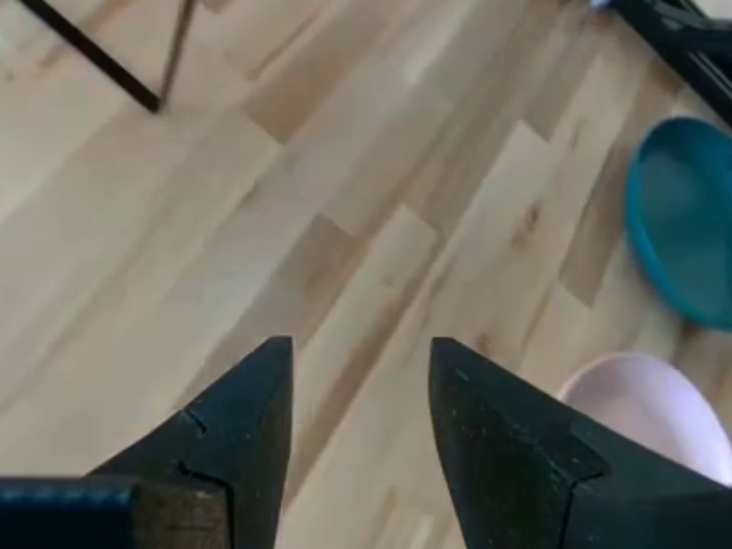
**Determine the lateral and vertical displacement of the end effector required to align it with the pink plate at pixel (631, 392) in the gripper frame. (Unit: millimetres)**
Go 234 millimetres to the right and 194 millimetres down.

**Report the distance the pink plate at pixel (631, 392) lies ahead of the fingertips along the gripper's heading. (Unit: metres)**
0.295 metres ahead.

